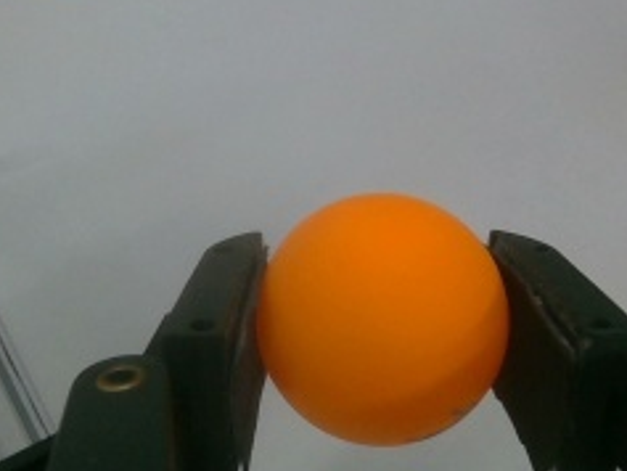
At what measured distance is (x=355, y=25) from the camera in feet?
1.09

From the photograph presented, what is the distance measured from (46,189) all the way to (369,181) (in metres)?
0.14

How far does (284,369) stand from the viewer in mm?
81

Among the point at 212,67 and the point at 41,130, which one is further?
the point at 212,67

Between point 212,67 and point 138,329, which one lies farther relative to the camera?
point 212,67

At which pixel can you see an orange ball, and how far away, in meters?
(382, 316), 0.067 meters

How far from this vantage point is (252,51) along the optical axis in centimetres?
30.6

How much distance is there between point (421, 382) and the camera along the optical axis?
7.1 cm

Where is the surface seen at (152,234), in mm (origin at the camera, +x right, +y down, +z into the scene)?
(-65, 0, 234)

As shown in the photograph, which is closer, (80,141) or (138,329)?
(138,329)

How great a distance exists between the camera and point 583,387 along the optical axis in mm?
67

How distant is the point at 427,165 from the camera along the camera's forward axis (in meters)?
0.28

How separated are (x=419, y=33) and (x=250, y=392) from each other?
30.3 cm

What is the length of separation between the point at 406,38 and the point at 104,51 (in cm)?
16.7

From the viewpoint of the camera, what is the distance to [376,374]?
0.07 metres

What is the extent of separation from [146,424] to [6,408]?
157mm

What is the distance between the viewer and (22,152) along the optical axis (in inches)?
9.65

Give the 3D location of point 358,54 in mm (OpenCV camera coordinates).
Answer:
(25, -101, 320)
